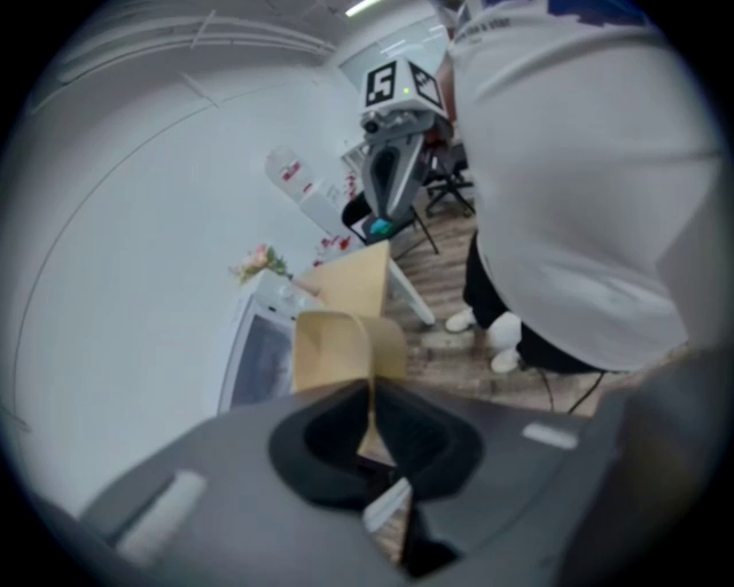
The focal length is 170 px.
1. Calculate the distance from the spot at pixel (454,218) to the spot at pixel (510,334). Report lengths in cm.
105.3 cm
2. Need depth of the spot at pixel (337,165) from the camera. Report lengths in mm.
2105 mm
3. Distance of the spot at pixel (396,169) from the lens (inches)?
6.5 in
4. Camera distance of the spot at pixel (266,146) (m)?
1.254 m
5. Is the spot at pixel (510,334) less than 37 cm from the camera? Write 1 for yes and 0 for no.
0
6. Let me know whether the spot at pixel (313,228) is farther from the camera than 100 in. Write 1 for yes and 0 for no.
0
